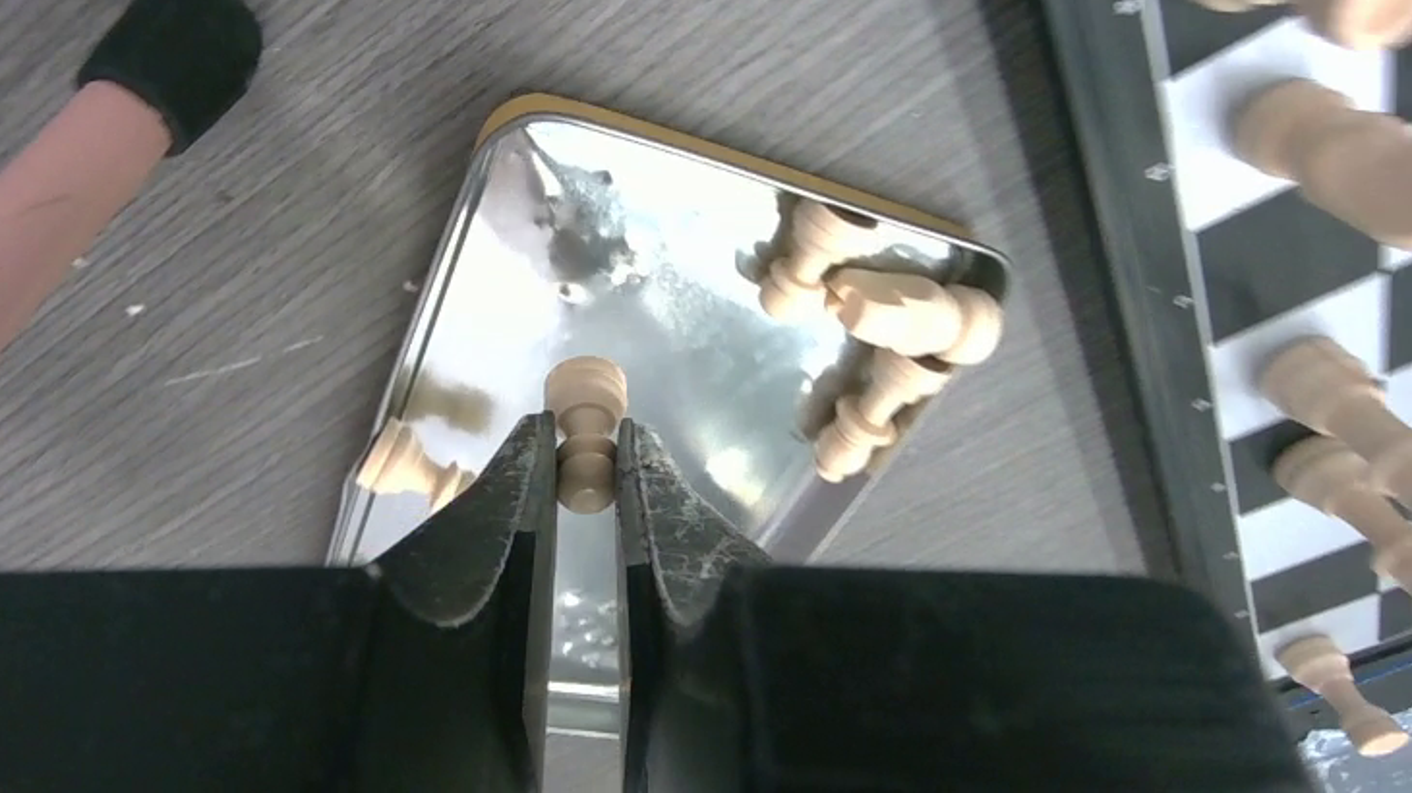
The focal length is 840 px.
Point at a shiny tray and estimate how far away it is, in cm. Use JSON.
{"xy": [616, 221], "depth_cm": 17.0}
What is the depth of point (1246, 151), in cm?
14.9
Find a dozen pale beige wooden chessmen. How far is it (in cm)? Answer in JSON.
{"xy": [587, 387], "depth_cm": 15.1}
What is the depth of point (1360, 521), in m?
0.192
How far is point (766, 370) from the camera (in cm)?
19.9
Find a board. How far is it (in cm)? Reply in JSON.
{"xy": [1242, 271], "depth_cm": 17.0}
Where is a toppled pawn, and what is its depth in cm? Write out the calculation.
Pixel: (917, 318)
Edge pixels: (907, 354), (919, 278)
Apparent size = √((919 − 907)² + (354 − 278)²) = 77 px
Physical size ≈ 1.6 cm
Distance from the camera = focal length × physical size / apparent size = 840 × 1.6 / 77 = 17.5 cm
